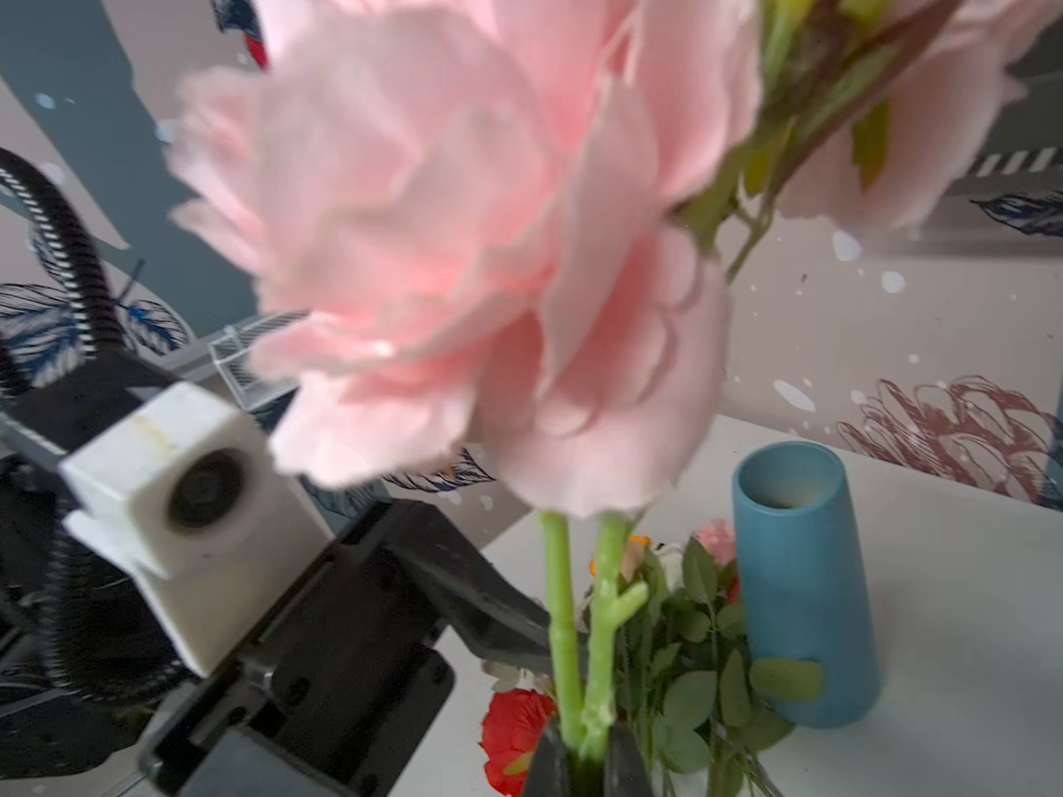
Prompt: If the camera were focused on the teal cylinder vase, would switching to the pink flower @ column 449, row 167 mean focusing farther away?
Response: no

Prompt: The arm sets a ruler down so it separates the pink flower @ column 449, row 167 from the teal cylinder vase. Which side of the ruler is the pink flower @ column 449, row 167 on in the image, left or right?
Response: left

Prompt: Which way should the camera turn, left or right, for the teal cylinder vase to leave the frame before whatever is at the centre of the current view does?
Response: left

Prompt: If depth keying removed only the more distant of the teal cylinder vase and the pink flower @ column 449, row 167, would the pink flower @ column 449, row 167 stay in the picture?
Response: yes

